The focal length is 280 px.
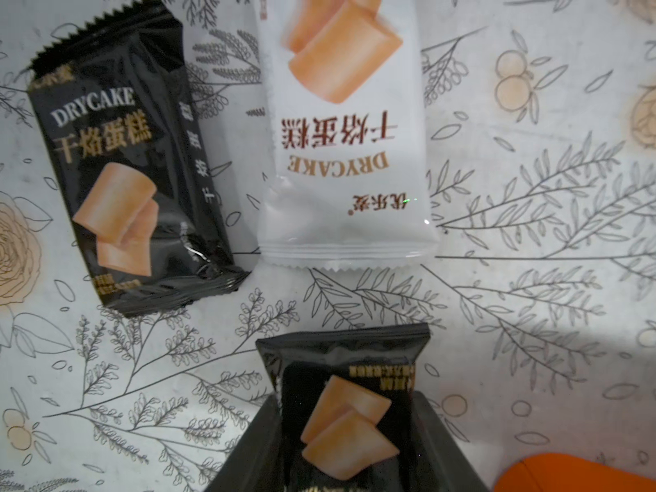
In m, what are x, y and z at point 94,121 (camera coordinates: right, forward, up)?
(-0.067, 0.083, 0.033)

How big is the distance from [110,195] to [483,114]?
0.378 feet

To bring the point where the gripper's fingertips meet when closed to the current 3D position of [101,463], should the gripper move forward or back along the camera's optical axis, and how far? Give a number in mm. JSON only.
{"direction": "forward", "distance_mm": 21}

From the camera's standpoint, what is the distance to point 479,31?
0.081 meters

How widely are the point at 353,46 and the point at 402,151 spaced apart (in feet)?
0.092

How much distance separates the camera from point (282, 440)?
85 mm

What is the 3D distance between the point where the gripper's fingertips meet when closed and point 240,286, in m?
0.052

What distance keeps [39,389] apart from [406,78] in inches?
6.71

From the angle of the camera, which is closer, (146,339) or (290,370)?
(290,370)

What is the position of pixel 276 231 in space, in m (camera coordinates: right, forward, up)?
(-0.016, 0.088, 0.004)

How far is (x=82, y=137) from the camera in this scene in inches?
3.34

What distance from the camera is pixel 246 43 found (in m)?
0.091

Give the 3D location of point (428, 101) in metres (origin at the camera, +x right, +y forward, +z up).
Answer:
(0.031, 0.085, 0.042)

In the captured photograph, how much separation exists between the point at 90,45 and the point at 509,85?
0.120 metres

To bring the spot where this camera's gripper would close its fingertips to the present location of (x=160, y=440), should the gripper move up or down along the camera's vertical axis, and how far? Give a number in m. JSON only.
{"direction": "down", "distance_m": 0.021}

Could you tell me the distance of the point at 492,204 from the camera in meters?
0.086

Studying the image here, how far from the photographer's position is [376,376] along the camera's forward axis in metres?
0.079

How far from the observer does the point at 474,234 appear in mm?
88

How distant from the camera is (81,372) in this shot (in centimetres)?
11.2

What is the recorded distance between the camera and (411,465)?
81 millimetres

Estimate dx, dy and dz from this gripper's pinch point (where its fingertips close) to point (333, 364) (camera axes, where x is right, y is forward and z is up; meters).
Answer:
(-0.003, -0.014, 0.019)

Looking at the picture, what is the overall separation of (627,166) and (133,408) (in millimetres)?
188

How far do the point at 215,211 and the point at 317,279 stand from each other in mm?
39

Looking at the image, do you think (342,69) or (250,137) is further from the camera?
(250,137)
